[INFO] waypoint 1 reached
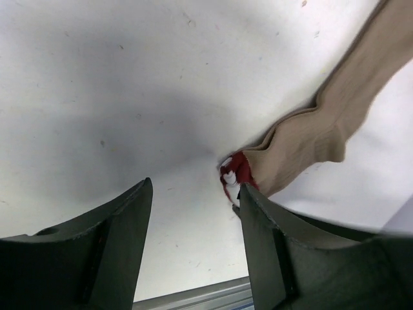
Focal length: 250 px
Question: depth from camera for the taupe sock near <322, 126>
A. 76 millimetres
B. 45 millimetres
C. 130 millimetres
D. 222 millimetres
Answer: D

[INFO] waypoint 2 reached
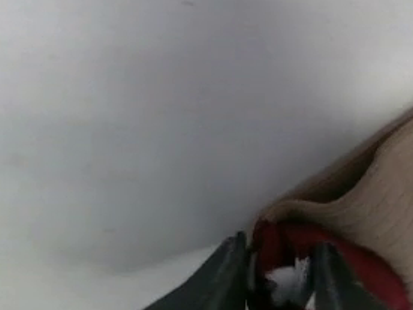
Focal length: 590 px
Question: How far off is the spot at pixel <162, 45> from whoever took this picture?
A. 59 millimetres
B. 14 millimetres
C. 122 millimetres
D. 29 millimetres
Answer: C

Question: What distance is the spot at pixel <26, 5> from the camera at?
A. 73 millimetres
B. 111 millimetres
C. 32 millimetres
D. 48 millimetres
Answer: B

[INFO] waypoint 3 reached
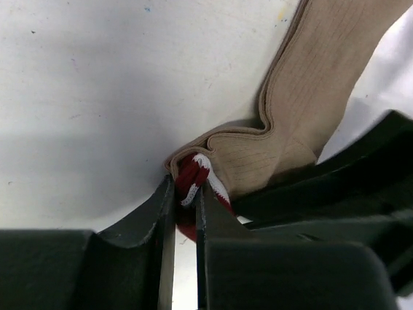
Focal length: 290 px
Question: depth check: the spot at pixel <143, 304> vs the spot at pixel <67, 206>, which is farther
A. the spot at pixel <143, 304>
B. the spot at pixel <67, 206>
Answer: B

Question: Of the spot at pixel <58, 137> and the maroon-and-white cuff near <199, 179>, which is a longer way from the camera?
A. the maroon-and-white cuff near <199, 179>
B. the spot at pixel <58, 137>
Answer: A

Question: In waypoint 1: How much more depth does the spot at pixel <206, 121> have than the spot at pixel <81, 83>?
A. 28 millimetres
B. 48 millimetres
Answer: B

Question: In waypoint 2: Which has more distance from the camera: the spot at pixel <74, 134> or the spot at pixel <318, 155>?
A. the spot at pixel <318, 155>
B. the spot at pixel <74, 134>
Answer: A

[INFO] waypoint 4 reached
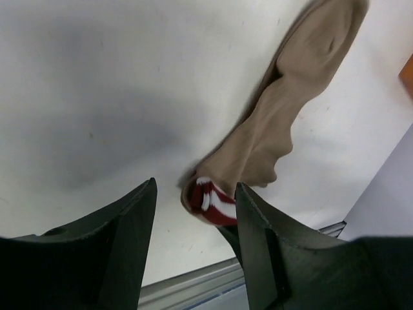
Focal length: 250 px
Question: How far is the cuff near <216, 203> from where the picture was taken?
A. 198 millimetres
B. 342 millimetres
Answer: A

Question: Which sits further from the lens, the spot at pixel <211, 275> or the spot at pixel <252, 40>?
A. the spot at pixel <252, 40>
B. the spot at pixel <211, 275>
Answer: B

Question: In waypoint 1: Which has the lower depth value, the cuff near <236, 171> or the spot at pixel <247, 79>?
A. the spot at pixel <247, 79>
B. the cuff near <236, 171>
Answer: A

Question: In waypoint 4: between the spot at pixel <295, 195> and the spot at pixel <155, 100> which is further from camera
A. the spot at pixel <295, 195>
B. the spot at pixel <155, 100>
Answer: A

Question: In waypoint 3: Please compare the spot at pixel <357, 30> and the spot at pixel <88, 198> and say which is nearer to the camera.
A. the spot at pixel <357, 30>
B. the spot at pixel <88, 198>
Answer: B

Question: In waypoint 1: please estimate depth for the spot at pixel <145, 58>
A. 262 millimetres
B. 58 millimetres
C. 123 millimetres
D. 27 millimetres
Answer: C

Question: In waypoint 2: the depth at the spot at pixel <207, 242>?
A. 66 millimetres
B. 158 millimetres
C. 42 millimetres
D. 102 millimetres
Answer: B

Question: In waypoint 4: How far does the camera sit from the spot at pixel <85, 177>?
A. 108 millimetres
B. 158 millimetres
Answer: B

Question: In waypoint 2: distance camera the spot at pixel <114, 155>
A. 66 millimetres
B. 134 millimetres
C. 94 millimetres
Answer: B

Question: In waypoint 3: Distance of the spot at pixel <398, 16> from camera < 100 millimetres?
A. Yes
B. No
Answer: B

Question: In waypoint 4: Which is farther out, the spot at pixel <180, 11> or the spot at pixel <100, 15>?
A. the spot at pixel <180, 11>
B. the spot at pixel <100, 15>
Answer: A

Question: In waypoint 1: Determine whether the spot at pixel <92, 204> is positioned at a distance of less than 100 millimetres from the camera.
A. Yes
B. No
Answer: B

